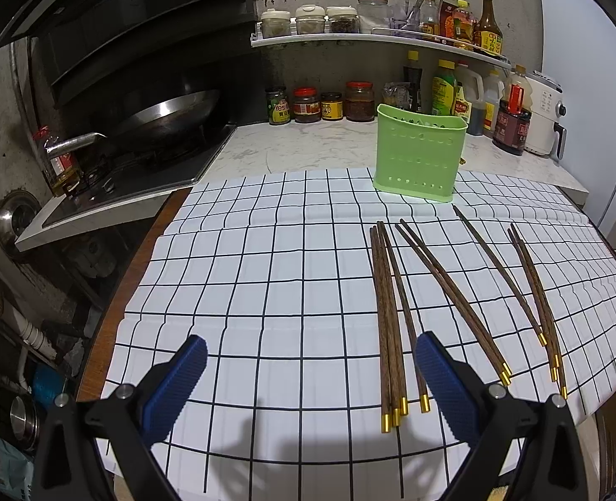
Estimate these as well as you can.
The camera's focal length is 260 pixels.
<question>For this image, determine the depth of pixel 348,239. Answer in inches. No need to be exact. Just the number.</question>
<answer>13</answer>
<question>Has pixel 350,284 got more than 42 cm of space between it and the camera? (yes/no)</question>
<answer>No</answer>
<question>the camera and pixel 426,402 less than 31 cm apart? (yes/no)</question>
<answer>Yes</answer>
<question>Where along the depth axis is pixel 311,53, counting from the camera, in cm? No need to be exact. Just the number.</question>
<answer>63</answer>
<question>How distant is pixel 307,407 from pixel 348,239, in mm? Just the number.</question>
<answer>209</answer>
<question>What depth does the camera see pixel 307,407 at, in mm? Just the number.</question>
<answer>185</answer>
